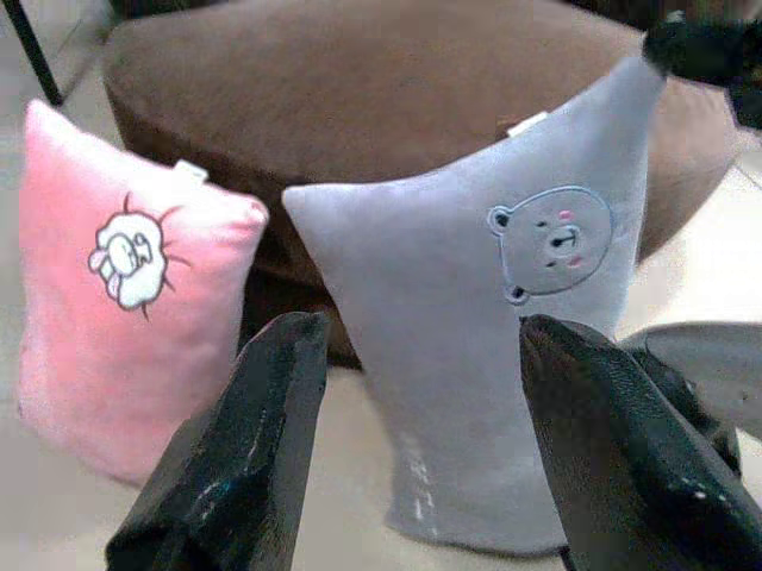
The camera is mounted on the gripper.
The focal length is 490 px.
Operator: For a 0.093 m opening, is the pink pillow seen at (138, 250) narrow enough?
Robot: No
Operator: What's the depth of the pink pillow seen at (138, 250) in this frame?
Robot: 40.5 cm
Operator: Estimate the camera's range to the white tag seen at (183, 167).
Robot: 43.2 cm
